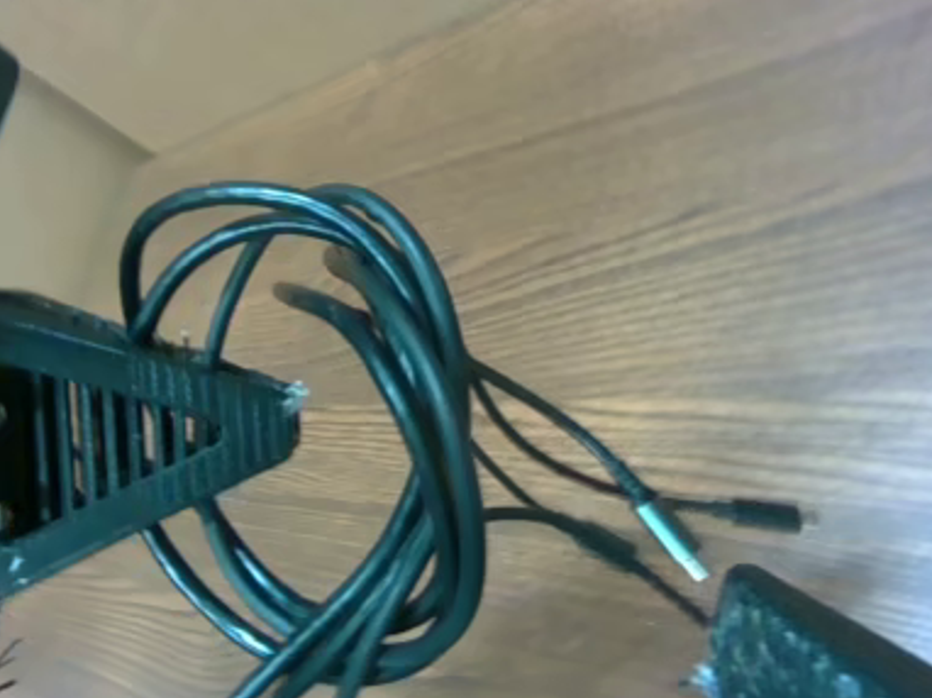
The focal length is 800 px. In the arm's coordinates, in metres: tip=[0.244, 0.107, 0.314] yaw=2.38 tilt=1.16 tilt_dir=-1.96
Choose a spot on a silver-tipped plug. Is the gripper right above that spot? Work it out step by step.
Silver-tipped plug: pixel (655, 513)
Where the gripper would land: below the image
Error right in the image ≈ -0.074 m
Error up in the image ≈ 0.116 m
Image right, in the arm's axes = (cos(yaw), sin(yaw)) = (cos(2.38), sin(2.38)) = (-0.724, 0.690)
Image up, in the arm's axes = (-sin(yaw), cos(yaw)) = (-0.690, -0.724)
Move = error right · image right + error up · image up = -0.074 · (-0.724, 0.690) + 0.116 · (-0.690, -0.724) = (-0.026, -0.135) m
Goal = tip + move = (0.244, 0.107) + (-0.026, -0.135) = (0.218, -0.028) m
Distance to move = √((-0.026)² + (-0.135)²) = 0.137 m
Lined up (within 0.02 m)? 0.137 ≥ 0.02, so no
